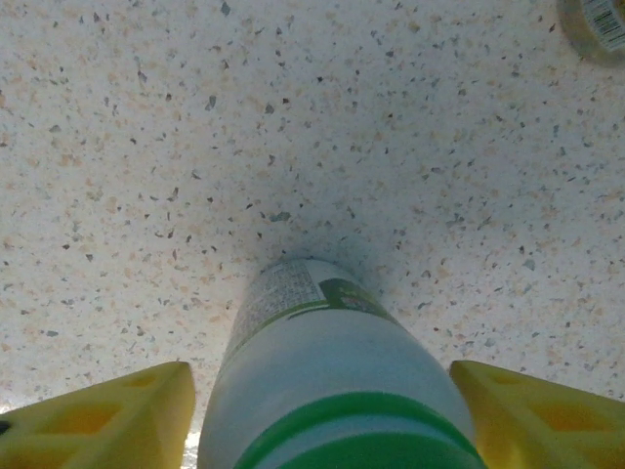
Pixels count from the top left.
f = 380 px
lateral correction for the white bottle at pixel (x=293, y=293) (cm): left by 0.6
lateral correction for the brownish vial at pixel (x=596, y=24) (cm): right by 9.7
the brownish vial at pixel (x=596, y=24) forward offset from fingertips along the tool axis (cm): 8.4
the white bottle at pixel (x=293, y=293) ahead of fingertips along the gripper's pointing direction (cm): 1.0
vertical aim offset for the brownish vial at pixel (x=596, y=24), gripper frame (cm): up by 8.0
vertical error from the tool axis to the white bottle at pixel (x=293, y=293), wrist view (cm): up by 1.9
